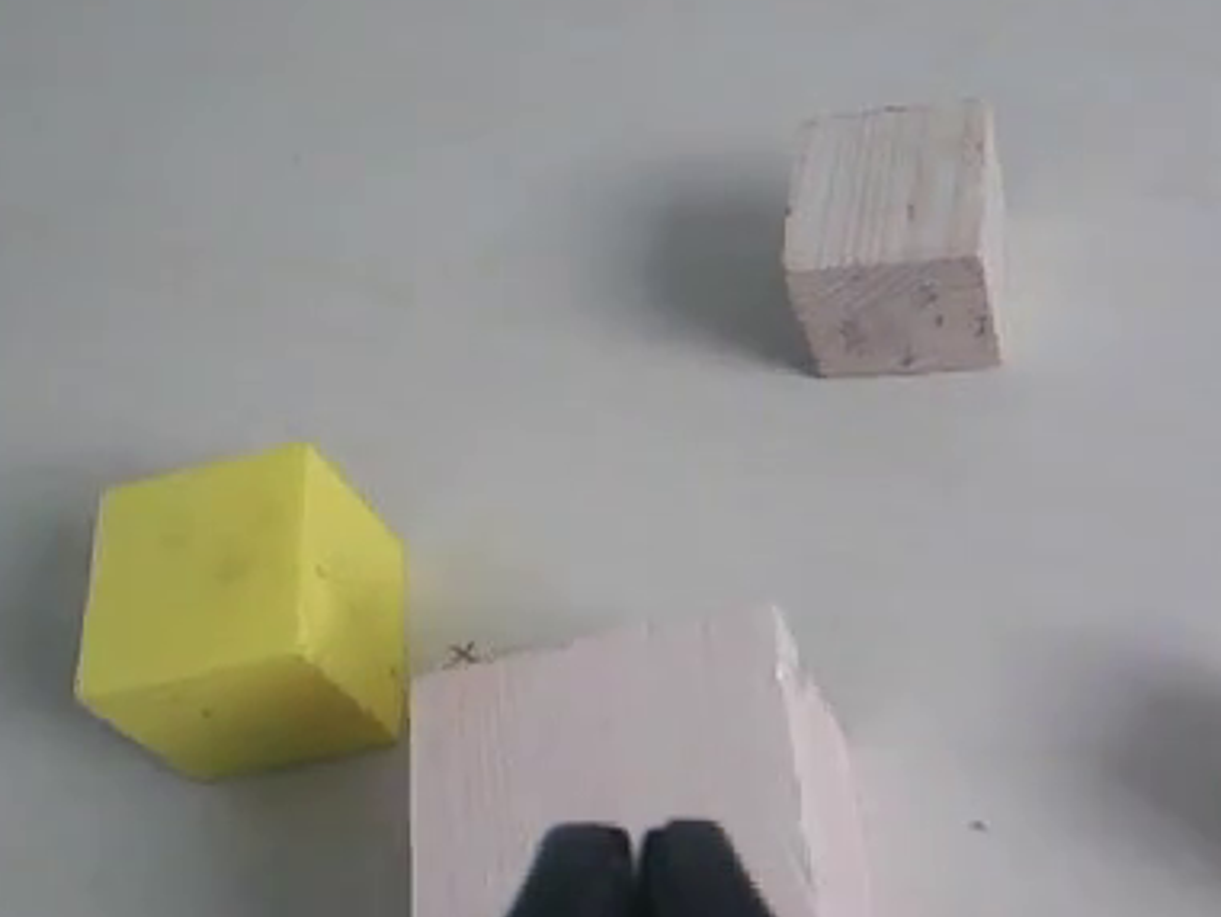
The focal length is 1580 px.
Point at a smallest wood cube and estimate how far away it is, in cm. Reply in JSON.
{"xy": [895, 219], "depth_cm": 39.3}
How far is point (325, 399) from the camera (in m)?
0.490
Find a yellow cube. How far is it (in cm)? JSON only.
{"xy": [241, 636], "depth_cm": 37.8}
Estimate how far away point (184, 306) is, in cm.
52.9
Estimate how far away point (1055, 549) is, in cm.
38.9
